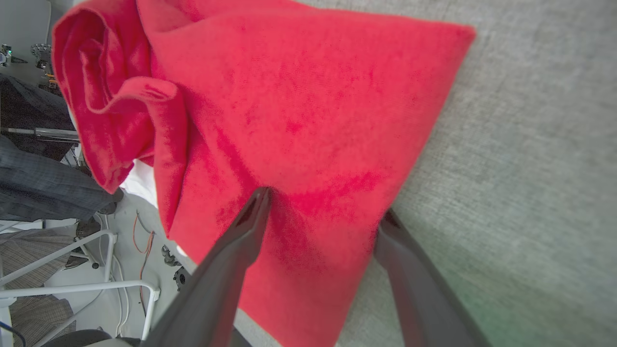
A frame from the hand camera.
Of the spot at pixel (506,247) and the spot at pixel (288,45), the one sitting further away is the spot at pixel (288,45).
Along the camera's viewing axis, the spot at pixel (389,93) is 8.3cm out.
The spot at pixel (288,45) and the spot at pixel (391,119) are 5.2cm apart.
